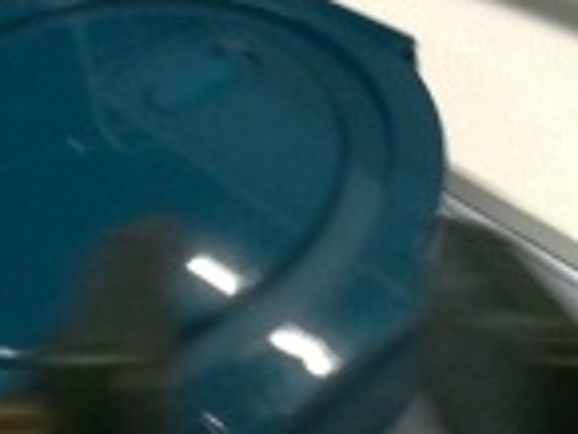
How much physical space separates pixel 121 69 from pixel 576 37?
0.160m

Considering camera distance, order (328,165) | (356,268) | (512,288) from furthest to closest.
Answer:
(328,165) > (356,268) > (512,288)

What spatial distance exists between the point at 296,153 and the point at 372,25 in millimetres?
49

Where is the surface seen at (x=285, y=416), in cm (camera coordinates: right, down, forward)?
(-0.1, 2.7, 11.9)

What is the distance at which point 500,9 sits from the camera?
304 mm

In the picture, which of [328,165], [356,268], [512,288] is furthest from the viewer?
[328,165]

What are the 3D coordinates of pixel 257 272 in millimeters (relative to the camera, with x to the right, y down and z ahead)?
(-6, 10, 149)

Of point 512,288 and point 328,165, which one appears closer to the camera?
point 512,288

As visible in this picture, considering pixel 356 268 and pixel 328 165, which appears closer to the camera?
pixel 356 268

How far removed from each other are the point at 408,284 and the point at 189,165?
57mm

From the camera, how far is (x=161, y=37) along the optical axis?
0.207m

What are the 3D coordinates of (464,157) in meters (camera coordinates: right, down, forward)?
(0.049, -0.017, 0.253)

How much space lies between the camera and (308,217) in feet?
0.530

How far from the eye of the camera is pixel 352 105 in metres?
0.186

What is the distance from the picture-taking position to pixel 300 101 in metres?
0.186

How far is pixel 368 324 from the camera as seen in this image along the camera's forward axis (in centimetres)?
13.3

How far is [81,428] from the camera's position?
71mm

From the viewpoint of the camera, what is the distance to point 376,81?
0.189 meters

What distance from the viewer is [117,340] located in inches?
2.97

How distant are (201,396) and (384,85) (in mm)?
89

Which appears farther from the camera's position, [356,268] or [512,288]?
[356,268]

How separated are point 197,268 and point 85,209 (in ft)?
0.101
